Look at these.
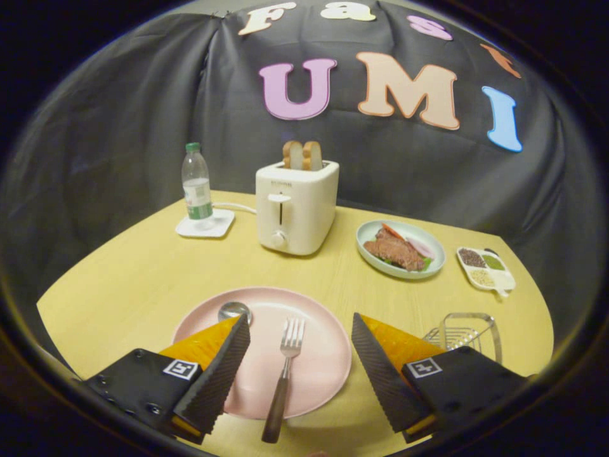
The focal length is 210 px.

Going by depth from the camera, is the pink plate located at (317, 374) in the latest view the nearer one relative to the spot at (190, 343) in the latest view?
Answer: No.
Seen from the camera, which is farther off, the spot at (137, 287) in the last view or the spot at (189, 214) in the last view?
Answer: The spot at (189, 214) in the last view, by depth.
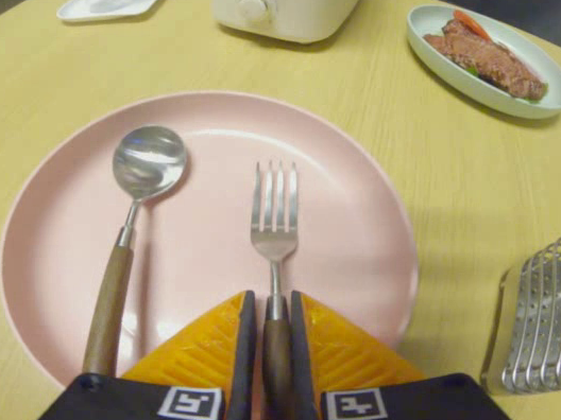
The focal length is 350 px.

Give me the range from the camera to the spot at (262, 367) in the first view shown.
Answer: Close to 18.3 centimeters.
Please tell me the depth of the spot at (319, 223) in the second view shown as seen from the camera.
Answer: That's 18.6 centimeters.
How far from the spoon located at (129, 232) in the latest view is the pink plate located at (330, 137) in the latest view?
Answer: Around 12.6 centimeters.
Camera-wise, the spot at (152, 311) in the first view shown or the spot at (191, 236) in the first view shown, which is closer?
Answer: Pretty sure it's the spot at (152, 311) in the first view shown.
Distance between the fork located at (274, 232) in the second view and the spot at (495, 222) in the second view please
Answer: Roughly 14.9 centimeters.
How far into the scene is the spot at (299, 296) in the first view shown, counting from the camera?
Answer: 26.8 centimeters.
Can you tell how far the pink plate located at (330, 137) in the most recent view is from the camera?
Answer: Roughly 19.7 centimeters from the viewpoint.
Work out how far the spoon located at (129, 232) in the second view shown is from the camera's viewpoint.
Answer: It's roughly 15.9 centimeters from the lens.
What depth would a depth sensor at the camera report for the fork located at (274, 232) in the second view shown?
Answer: About 18.2 centimeters from the camera.
